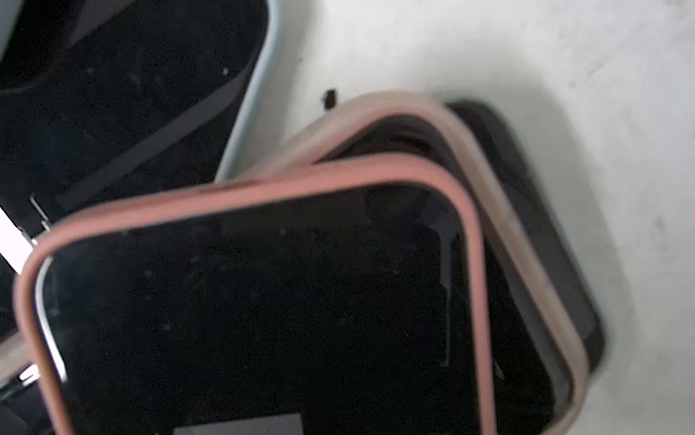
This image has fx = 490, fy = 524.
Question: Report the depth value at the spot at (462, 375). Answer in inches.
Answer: 3.3 inches, roughly.

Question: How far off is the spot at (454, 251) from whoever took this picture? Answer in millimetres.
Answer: The spot at (454, 251) sits about 77 millimetres away.

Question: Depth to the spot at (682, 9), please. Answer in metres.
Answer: 0.103 metres, roughly.

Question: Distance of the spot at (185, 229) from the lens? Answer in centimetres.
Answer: I'd say 7.4 centimetres.

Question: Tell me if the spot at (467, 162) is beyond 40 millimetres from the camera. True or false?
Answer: true

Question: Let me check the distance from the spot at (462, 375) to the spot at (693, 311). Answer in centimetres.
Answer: ~7.2 centimetres

